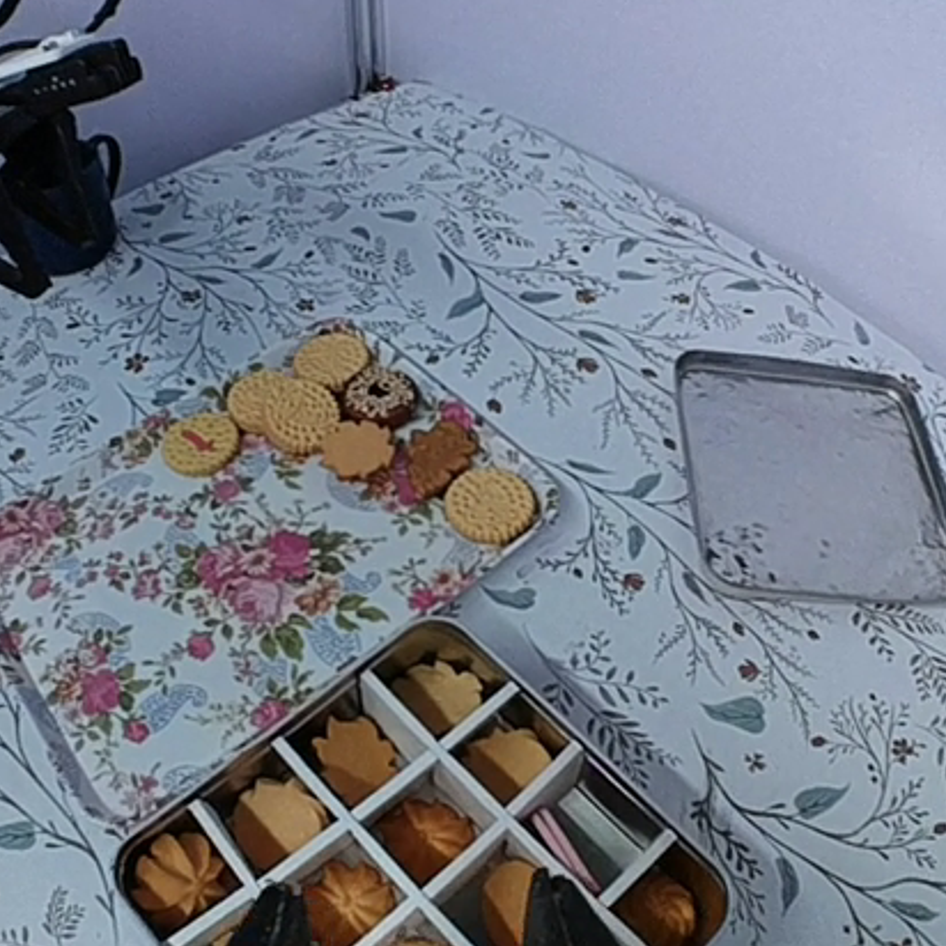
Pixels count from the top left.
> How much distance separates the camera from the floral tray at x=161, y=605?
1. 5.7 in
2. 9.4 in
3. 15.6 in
3. 15.6 in
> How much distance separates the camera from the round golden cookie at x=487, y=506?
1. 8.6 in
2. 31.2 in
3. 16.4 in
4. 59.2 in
3. 16.4 in
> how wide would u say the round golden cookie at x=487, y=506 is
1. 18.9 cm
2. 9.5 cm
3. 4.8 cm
3. 4.8 cm
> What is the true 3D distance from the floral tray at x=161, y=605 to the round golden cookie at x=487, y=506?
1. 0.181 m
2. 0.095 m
1. 0.181 m
